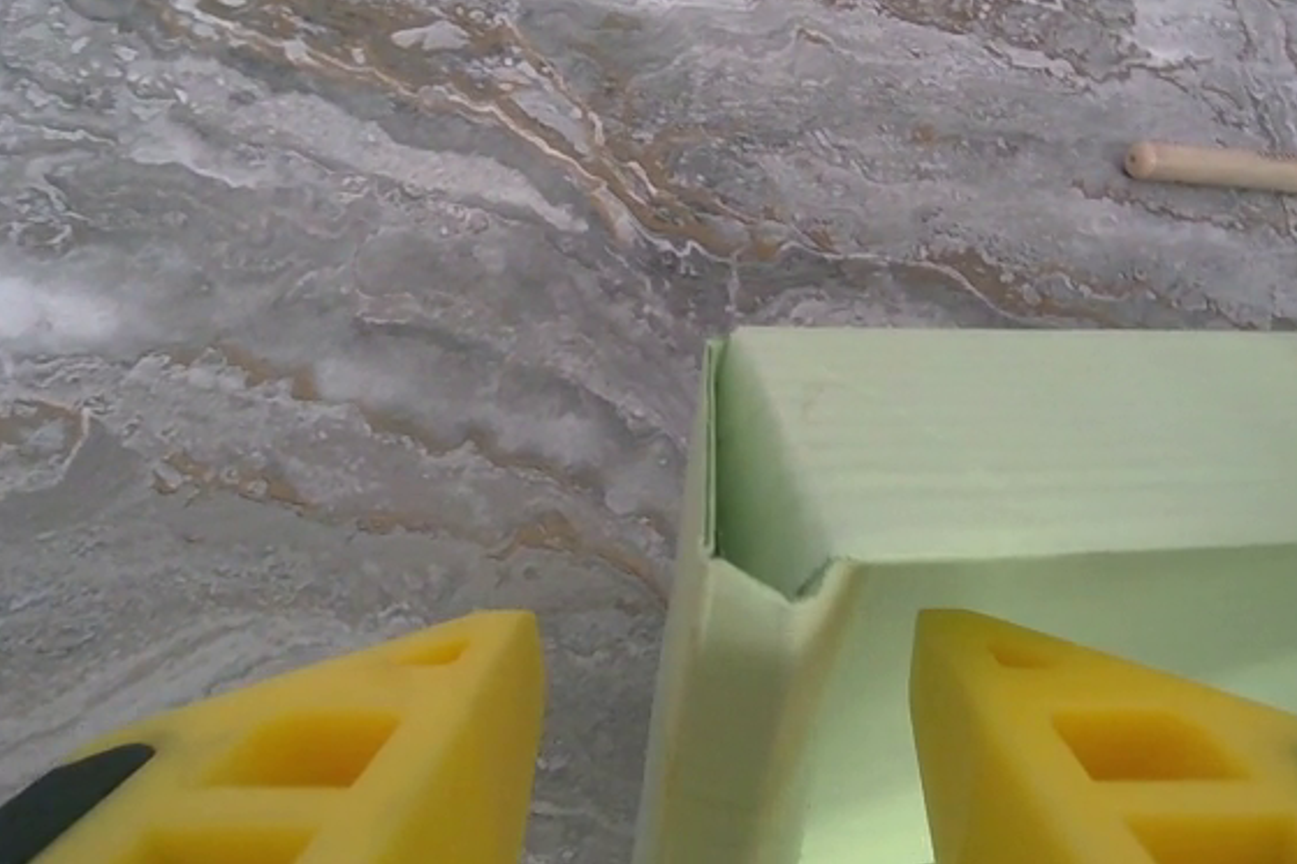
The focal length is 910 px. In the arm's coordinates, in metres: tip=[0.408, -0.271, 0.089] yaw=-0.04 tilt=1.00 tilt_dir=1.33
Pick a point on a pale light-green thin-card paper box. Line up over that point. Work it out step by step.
Pale light-green thin-card paper box: pixel (1189, 503)
Spot straight below the gripper: (725, 660)
Gap right in the picture ≈ 0.039 m
Gap up in the picture ≈ 0.013 m
Picture right, in the arm's axes = (cos(yaw), sin(yaw)) = (cos(-0.04), sin(-0.04)) = (0.999, -0.040)
Picture up, in the arm's axes = (-sin(yaw), cos(yaw)) = (0.040, 0.999)
Move = gap right × picture right + gap up × picture up = 0.039 × (0.999, -0.040) + 0.013 × (0.040, 0.999) = (0.039, 0.011) m
Goal = tip + move = (0.408, -0.271) + (0.039, 0.011) = (0.447, -0.260) m
Length of the move = √(0.039² + 0.011²) = 0.041 m
Lined up already (within 0.02 m)? 0.041 ≥ 0.02, so no
